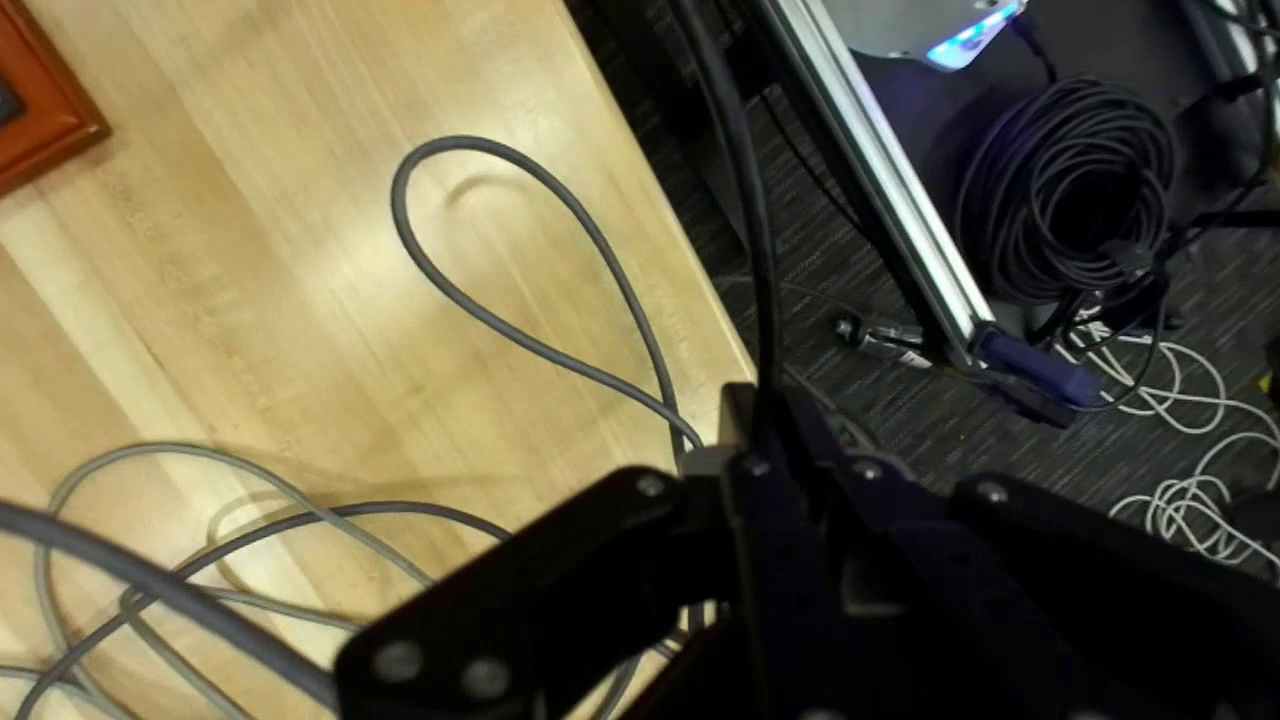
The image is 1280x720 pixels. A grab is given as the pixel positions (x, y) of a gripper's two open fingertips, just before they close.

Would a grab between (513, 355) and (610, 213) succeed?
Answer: Yes

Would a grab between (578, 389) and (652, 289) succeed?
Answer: Yes

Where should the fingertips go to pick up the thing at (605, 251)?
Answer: [[520, 367], [626, 231]]

